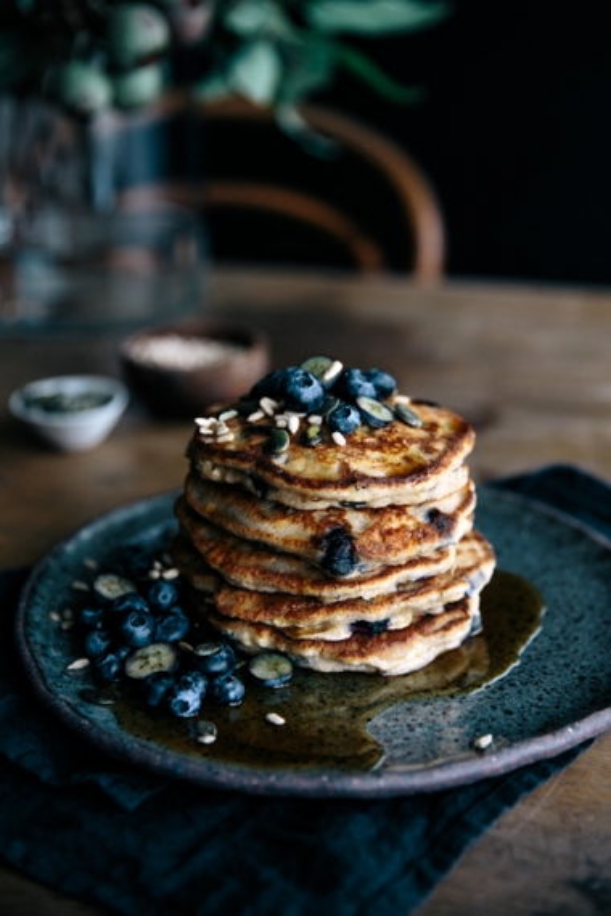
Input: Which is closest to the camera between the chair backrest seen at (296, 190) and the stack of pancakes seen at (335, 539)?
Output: stack of pancakes
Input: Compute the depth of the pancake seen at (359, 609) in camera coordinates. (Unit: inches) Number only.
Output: 21.9
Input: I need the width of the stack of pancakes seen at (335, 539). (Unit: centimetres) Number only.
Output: 11.6
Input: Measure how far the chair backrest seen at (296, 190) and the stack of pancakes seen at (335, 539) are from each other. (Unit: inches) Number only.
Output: 40.8
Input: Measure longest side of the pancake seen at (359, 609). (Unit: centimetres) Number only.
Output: 9.8
